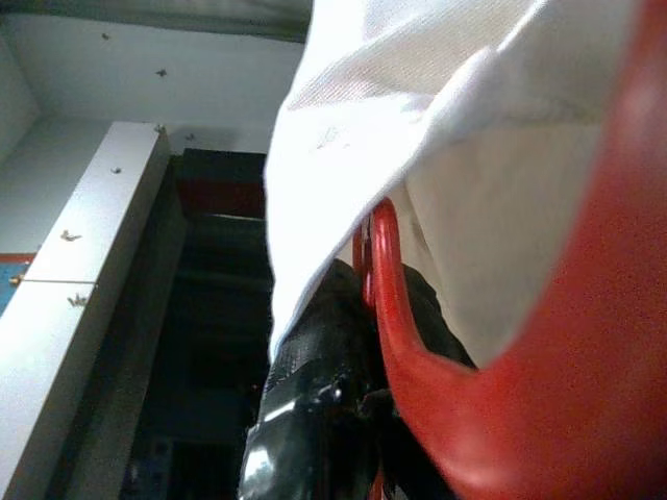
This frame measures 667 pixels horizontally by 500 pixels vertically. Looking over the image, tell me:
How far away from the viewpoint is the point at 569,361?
6.3cm

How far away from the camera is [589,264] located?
0.066 meters

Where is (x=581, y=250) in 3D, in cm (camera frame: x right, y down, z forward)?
(4.1, 0.0, 6.9)

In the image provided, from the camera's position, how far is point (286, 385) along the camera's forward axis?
0.200ft

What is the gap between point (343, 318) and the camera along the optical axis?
0.066m

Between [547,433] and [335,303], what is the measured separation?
0.119 ft

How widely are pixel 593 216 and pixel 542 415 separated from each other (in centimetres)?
3.3

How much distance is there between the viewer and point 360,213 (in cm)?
7.0

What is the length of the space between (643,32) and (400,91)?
44mm

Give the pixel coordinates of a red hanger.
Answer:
(499, 418)

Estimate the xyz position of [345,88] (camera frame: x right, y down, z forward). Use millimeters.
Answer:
(3, -37, 96)

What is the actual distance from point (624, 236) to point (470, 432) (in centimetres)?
3.8

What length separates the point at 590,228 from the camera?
6.8 centimetres

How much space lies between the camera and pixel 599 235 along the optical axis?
6.6 cm

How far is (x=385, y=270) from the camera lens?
0.217 feet

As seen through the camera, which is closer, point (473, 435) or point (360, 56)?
point (473, 435)

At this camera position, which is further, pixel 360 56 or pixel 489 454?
pixel 360 56
